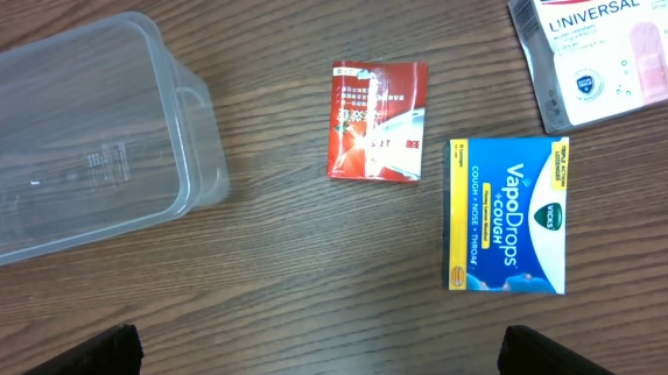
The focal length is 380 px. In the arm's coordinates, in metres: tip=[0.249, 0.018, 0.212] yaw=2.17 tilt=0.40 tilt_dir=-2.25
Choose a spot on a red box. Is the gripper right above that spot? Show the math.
Red box: at (379, 91)
Going straight down, the gripper lands at: (349, 237)
Offset right in the picture ≈ 0.023 m
Offset up in the picture ≈ 0.112 m
Picture right, in the arm's axes = (cos(yaw), sin(yaw)) = (cos(2.17), sin(2.17)) = (-0.564, 0.826)
Picture up, in the arm's axes = (-sin(yaw), cos(yaw)) = (-0.826, -0.564)
Move = offset right × picture right + offset up × picture up = 0.023 × (-0.564, 0.826) + 0.112 × (-0.826, -0.564) = (-0.105, -0.044) m
Goal = tip + move = (0.249, 0.018) + (-0.105, -0.044) = (0.144, -0.026) m
Distance to move = √((-0.105)² + (-0.044)²) = 0.114 m
Lined up (within 0.02 m)? 0.114 ≥ 0.02, so no
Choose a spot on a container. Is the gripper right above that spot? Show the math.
Container: at (81, 127)
Going straight down, the gripper lands at: (349, 237)
Offset right in the picture ≈ -0.250 m
Offset up in the picture ≈ 0.098 m
Picture right, in the arm's axes = (cos(yaw), sin(yaw)) = (cos(2.17), sin(2.17)) = (-0.564, 0.826)
Picture up, in the arm's axes = (-sin(yaw), cos(yaw)) = (-0.826, -0.564)
Move = offset right × picture right + offset up × picture up = -0.250 × (-0.564, 0.826) + 0.098 × (-0.826, -0.564) = (0.060, -0.262) m
Goal = tip + move = (0.249, 0.018) + (0.060, -0.262) = (0.309, -0.244) m
Distance to move = √(0.060² + (-0.262)²) = 0.269 m
Lined up (within 0.02 m)? 0.269 ≥ 0.02, so no
